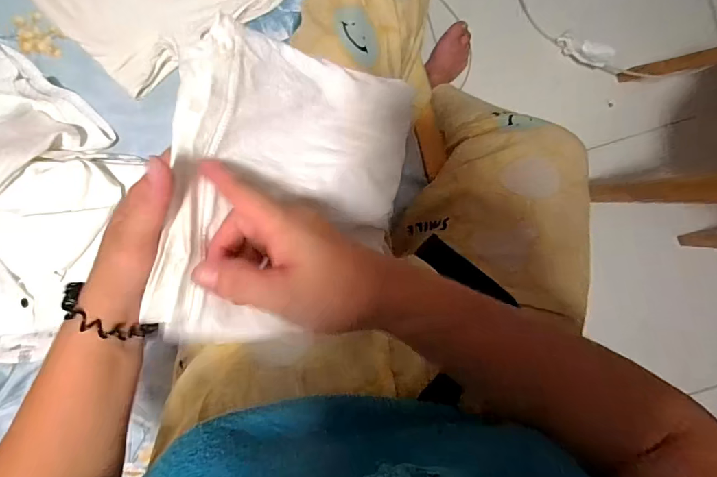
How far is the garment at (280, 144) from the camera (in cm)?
31.8
